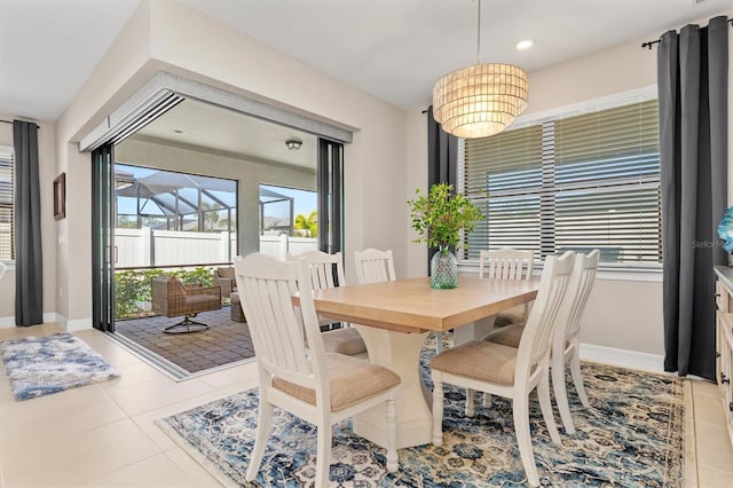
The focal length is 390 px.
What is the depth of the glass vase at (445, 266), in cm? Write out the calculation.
Edges: (444, 248), (444, 289)
True span: about 25.6 cm
Apparent span = 289 - 248 = 41 px
Depth = focal length * true span / apparent span = 390 * 25.6 / 41 = 243.5 cm
